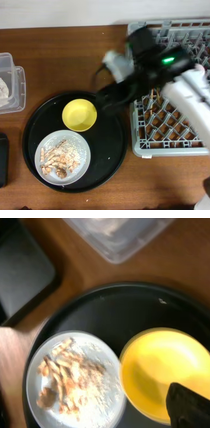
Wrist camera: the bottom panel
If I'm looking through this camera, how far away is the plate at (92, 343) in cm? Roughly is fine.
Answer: The distance from the camera to the plate at (92, 343) is 34 cm.
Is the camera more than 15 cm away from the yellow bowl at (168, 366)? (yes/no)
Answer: Yes.
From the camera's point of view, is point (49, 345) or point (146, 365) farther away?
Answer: Of the two, point (146, 365) and point (49, 345), the farther is point (49, 345).
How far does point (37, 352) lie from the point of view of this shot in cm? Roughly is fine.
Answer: From the viewpoint of this photo, point (37, 352) is 36 cm away.
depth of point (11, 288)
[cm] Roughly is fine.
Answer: Point (11, 288) has a depth from the camera of 43 cm.
